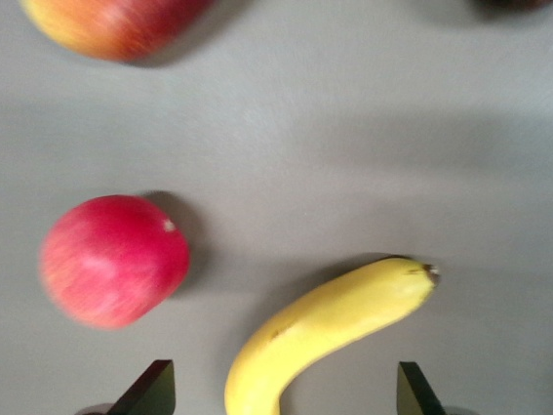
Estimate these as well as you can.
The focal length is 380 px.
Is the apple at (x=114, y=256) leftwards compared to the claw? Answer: yes
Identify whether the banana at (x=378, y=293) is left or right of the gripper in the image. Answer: right
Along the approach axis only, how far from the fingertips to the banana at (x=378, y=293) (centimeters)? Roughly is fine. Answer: 7
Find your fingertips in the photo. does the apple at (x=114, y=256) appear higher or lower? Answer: higher
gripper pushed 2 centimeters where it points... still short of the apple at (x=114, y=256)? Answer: yes
